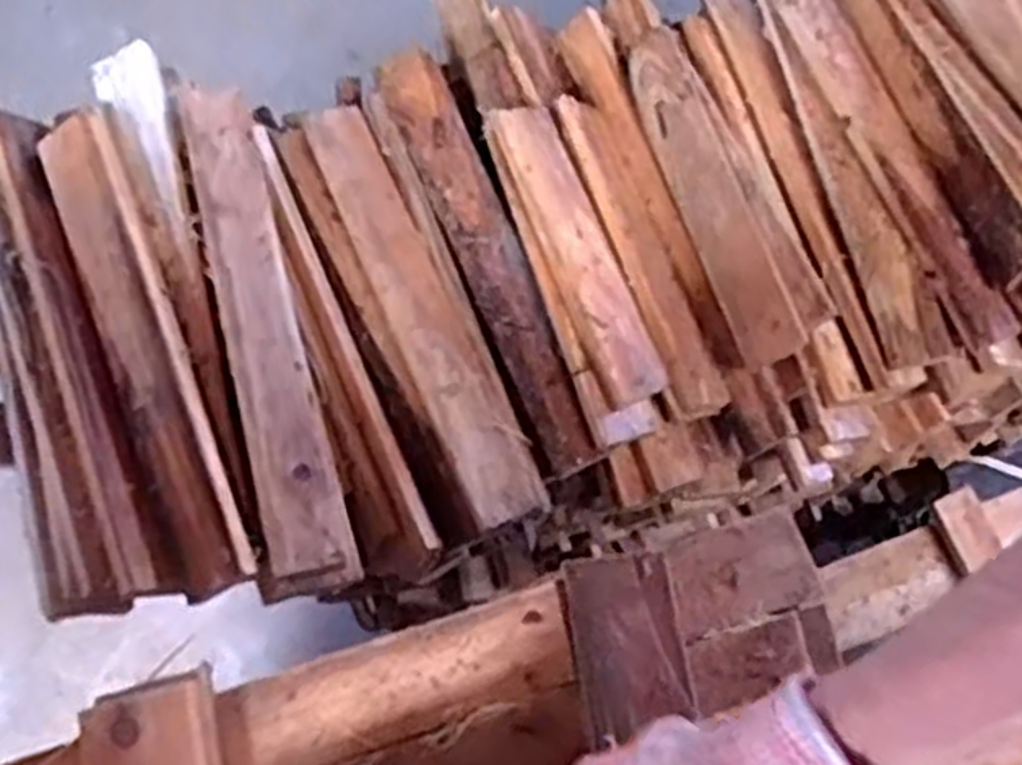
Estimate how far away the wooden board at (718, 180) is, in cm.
103.2
